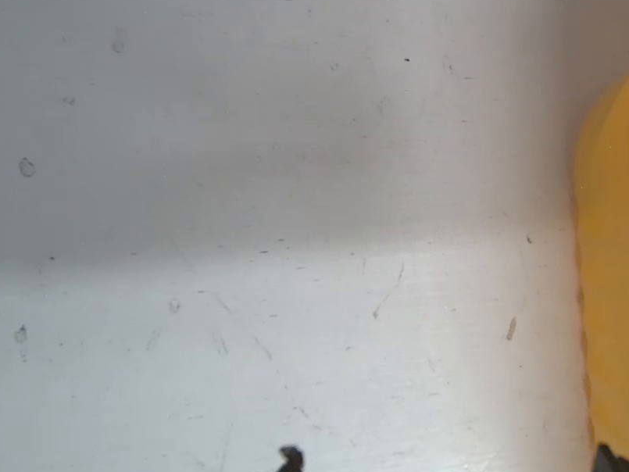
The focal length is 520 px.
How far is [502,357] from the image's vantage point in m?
0.19

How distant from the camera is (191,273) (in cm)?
19.1

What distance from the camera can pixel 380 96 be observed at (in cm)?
18.7

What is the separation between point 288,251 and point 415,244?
0.144 feet

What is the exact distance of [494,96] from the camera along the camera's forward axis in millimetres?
185

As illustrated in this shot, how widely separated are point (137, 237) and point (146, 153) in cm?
2.6

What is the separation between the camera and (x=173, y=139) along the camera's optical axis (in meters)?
0.19

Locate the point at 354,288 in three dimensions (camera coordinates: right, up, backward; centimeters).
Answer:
(1.6, -1.7, -19.0)

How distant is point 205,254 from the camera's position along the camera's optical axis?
0.19 m

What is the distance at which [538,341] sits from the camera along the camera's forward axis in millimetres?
188

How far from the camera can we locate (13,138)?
0.630 ft

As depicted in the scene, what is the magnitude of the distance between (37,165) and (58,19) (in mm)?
44

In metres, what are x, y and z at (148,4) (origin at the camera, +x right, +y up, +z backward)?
(-0.052, 0.073, -0.189)

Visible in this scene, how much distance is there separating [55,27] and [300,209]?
94 millimetres

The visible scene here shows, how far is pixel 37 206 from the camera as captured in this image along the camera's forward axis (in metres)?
0.19

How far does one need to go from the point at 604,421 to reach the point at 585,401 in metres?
0.02

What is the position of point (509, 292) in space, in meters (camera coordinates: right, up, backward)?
(0.073, -0.020, -0.188)

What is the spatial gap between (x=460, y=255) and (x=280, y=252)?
6.3 cm
